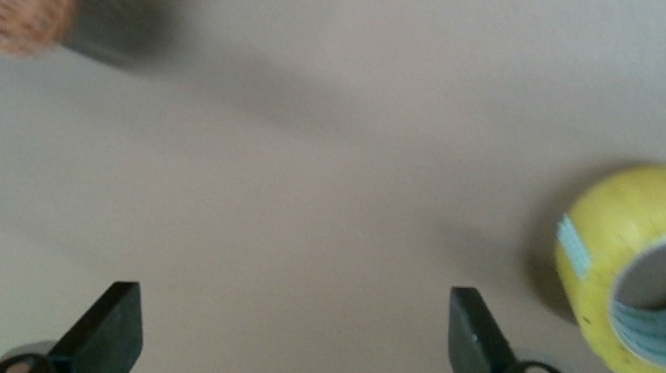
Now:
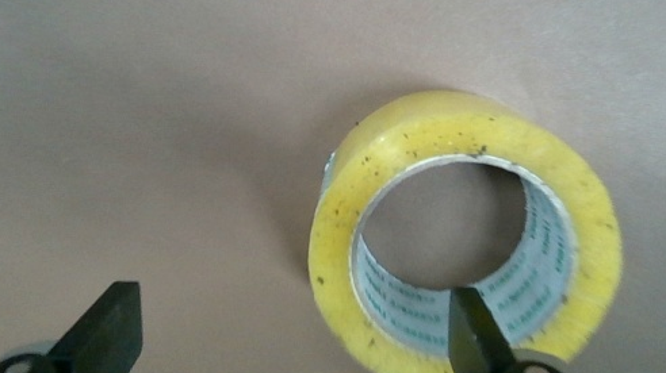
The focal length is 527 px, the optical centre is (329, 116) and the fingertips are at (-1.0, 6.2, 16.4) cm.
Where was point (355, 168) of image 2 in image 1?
[612, 245]
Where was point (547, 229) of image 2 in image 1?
out of view
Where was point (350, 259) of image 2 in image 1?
[609, 306]
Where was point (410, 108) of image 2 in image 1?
[645, 196]
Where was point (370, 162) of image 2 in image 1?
[624, 241]
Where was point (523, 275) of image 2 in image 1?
out of view
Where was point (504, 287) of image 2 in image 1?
out of view
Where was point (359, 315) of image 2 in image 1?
[616, 343]
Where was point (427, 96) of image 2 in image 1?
[651, 180]
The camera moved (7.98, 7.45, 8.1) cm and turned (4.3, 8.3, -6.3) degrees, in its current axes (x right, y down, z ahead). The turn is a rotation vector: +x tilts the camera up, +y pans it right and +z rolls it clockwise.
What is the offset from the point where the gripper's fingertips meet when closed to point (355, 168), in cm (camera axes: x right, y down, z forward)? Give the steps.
Match in image 1: (612, 245)
Lens distortion: small
Without the rotation = (612, 245) rotated by (-4.3, -8.3, 6.3) degrees = (508, 304)
Shift in x = 508 - 355 = 153 px
Pixels from centre = 508 - 329 = 179 px
Depth = (focal length * move right - pixels from centre * move ahead) / shift = (527 * 7.98 - 179 * 8.1) / 153 = (4205.46 - 1449.9) / 153 = 2755.56 / 153 = 18.0 cm
Right of the camera = (x - centre x) * depth / focal length = (355 - 329) * 18.0 / 527 = 0.9 cm
Down from the camera = (y - centre y) * depth / focal length = (168 - 116) * 18.0 / 527 = 1.8 cm
Offset = (right, down, depth) - fingertips = (0.9, 1.8, 18.0) - (-1.0, 6.2, 16.4) = (1.9, -4.4, 1.6) cm
If I closed now, would that point be between the fingertips? no
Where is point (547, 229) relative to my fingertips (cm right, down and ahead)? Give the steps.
Match in image 1: out of view, so can't triangulate
Estimated depth: about 19.5 cm
Right of the camera = (x - centre x) * depth / focal length = (547 - 329) * 19.5 / 527 = 8.1 cm
Down from the camera = (y - centre y) * depth / focal length = (229 - 116) * 19.5 / 527 = 4.2 cm
Offset = (right, down, depth) - fingertips = (8.1, 4.2, 19.5) - (-1.0, 6.2, 16.4) = (9.1, -2.0, 3.1) cm
If I closed now, would that point be between the fingertips? no
